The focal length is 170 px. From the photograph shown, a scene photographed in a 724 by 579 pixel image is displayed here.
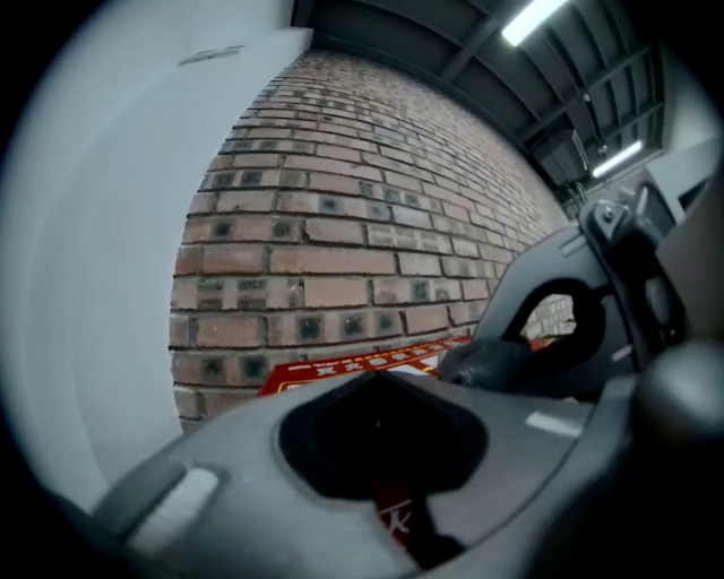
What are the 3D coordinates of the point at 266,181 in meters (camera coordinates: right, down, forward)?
(-0.208, -0.215, 0.283)

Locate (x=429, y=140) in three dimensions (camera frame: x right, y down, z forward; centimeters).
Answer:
(23.7, -58.2, 53.4)

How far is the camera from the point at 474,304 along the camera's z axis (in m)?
0.407

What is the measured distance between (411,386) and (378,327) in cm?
22.4

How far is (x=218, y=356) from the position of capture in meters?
0.202

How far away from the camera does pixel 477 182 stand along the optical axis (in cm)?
58.5

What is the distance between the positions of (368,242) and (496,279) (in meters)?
0.430

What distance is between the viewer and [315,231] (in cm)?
29.8

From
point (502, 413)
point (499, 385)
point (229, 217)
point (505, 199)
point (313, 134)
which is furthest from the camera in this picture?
point (505, 199)

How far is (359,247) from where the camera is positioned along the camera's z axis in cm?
32.2

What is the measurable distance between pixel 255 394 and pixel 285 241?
0.256 metres

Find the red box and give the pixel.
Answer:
(396, 521)

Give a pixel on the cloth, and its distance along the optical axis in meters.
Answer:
[498, 365], 0.069 meters

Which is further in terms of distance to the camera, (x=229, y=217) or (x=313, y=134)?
(x=313, y=134)

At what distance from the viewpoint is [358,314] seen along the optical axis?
295mm

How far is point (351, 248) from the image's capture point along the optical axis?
1.037 ft

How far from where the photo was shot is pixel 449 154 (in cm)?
56.1

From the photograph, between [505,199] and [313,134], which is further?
[505,199]

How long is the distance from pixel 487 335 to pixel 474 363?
0.022m
